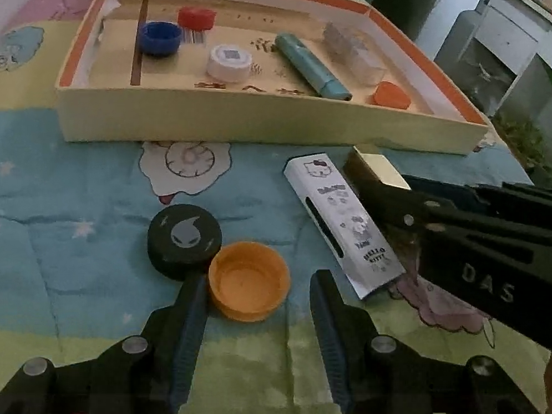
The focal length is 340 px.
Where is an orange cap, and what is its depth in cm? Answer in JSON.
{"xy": [248, 275], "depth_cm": 12.8}
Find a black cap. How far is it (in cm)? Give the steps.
Pixel: (183, 233)
Endpoints: (151, 220), (211, 259)
Size in pixels = √((211 - 151)² + (259 - 220)²) = 72 px
True size ≈ 2.8 cm
Distance = focal length × true size / size in pixels = 340 × 2.8 / 72 = 13.2 cm
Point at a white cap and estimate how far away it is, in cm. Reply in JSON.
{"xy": [230, 62], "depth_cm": 21.0}
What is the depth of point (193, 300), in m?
0.100
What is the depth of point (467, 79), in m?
1.312
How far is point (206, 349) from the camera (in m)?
0.111
